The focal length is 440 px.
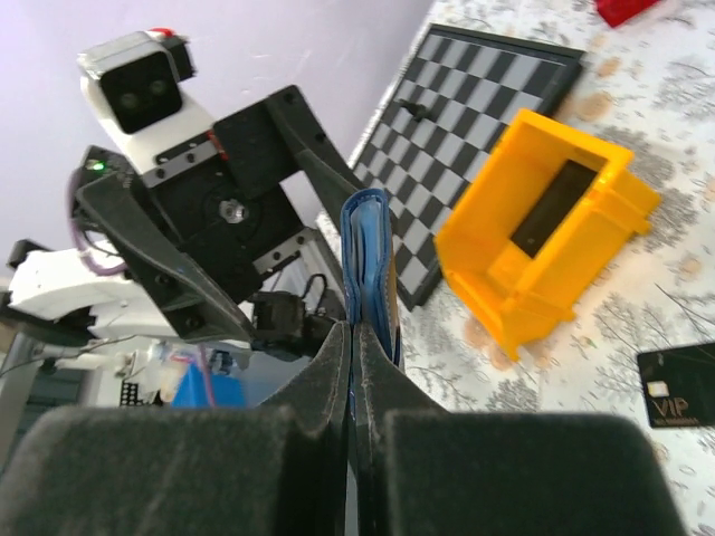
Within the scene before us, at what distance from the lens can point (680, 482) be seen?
0.28 meters

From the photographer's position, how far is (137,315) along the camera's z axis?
1.713ft

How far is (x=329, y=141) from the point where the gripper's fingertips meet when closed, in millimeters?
153

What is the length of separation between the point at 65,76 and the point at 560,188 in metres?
0.69

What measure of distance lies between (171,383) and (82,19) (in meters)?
0.77

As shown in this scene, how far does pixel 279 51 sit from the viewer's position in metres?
0.71

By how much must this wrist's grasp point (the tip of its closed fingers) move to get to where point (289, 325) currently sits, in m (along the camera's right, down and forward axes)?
(-0.087, 0.049, 0.421)

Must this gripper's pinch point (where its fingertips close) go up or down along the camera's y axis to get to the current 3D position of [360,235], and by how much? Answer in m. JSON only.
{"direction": "up", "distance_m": 0.033}

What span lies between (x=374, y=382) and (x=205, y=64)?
2.389ft

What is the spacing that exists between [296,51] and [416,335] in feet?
1.66

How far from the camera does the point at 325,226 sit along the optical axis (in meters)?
0.81

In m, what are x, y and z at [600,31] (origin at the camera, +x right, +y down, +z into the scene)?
(0.238, -0.236, 0.425)

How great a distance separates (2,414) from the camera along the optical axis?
792 millimetres

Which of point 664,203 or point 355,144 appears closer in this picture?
point 664,203

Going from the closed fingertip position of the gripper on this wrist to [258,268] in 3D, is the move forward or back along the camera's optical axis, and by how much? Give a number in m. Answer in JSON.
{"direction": "forward", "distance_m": 0.129}

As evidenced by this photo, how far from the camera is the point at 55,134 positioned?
66.8 cm

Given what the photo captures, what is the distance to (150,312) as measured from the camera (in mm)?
523

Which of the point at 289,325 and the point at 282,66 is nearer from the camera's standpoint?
the point at 289,325

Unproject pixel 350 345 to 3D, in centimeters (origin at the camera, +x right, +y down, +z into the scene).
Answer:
(-0.2, 1.9, 11.6)

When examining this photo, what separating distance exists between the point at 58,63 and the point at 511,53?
0.62m

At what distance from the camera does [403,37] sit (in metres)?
0.76

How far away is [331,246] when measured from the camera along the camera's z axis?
30.61 inches

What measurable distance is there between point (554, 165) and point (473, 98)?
0.16 m

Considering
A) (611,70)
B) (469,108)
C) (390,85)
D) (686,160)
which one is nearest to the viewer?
(686,160)

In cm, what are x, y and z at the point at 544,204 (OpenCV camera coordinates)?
(17.8, -6.5, 41.7)

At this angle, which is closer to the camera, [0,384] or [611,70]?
[611,70]

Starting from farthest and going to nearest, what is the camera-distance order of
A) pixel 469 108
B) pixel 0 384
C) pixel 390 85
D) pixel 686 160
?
pixel 0 384
pixel 390 85
pixel 469 108
pixel 686 160
